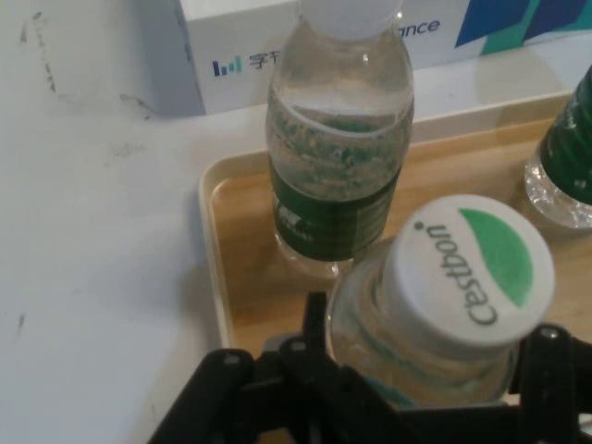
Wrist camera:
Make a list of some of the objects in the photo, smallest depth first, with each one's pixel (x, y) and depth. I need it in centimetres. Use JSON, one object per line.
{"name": "wooden tray", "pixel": [259, 298], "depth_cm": 30.8}
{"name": "white box", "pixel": [234, 48], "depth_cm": 33.3}

